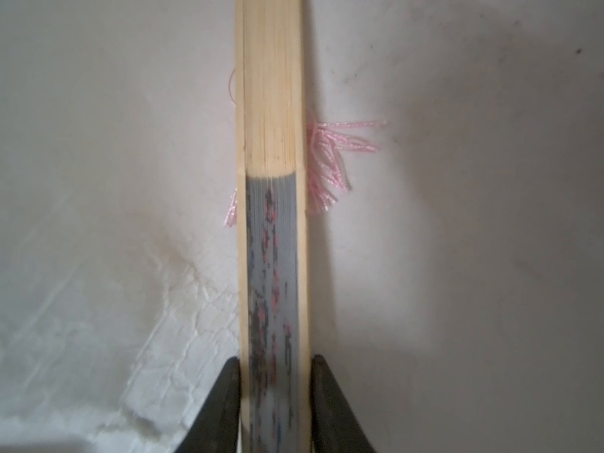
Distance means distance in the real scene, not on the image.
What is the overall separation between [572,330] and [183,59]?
0.574ft

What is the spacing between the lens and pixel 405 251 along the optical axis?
0.329ft

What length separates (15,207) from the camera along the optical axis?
3.66 inches

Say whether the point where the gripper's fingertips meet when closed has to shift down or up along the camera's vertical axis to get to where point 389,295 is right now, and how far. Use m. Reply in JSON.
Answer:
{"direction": "up", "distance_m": 0.027}

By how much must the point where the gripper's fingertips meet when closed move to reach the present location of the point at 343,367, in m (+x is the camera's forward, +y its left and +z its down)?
(0.002, -0.024, -0.002)

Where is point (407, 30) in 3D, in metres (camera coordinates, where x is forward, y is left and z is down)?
(0.106, -0.041, -0.073)

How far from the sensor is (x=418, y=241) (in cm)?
10.1

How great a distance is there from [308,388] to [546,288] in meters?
0.09

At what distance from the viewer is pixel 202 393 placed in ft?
0.31

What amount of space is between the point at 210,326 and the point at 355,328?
5.6 cm

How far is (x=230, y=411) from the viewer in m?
0.07

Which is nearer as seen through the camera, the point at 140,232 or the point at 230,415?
the point at 230,415

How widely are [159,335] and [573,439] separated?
152 mm

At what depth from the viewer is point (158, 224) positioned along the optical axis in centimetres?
9.7

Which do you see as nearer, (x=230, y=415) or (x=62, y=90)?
(x=230, y=415)

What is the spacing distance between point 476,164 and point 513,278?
0.04 meters

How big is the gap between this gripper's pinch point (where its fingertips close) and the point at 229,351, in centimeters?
2.0

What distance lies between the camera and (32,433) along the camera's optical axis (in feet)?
0.29

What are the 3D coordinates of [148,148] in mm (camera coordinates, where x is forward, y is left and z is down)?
(98, 63, -30)

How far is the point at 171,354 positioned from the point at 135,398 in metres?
0.02

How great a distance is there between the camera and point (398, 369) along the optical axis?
0.10m

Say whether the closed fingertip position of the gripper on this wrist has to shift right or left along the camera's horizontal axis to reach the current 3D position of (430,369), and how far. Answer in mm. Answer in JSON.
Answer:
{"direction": "right", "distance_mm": 55}

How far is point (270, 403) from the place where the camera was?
0.08 m

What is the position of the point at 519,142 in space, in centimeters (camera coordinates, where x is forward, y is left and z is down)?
(10.4, -8.1, -2.9)
